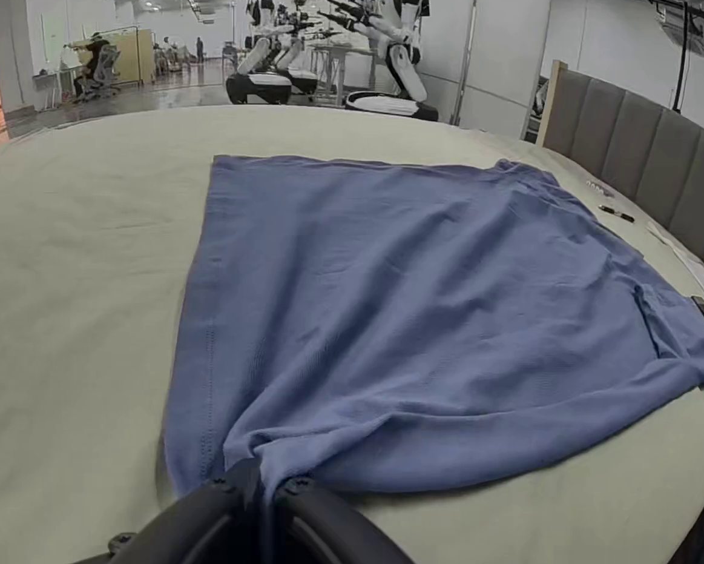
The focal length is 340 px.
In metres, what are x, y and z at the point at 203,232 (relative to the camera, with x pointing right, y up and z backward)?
(-0.127, 0.045, -0.278)

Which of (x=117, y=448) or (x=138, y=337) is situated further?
(x=138, y=337)

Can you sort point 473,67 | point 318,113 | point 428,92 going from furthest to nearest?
1. point 428,92
2. point 473,67
3. point 318,113

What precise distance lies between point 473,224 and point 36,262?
17.25 inches

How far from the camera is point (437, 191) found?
0.432m

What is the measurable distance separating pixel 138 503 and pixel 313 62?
5.477 metres

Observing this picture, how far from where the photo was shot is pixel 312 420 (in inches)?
5.78

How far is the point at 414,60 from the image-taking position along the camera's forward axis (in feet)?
7.830

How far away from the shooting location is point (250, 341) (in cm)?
18.9

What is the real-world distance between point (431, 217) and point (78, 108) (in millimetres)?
6240

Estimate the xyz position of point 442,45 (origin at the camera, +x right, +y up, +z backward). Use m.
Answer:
(1.154, 2.606, -3.253)

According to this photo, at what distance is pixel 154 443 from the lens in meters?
0.131

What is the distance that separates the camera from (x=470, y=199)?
43.1 centimetres

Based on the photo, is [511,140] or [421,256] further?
[511,140]

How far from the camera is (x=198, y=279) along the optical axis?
226 millimetres

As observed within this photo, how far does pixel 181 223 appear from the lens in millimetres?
288

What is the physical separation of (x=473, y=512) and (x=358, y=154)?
0.519 meters

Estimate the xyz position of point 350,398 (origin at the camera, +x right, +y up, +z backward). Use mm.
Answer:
(1, -56, -161)

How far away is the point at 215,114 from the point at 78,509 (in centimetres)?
86.4

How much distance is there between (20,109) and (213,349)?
301.02 inches

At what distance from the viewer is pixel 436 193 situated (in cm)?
42.8

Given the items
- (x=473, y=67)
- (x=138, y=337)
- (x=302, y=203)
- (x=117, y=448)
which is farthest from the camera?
(x=473, y=67)

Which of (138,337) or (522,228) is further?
(522,228)
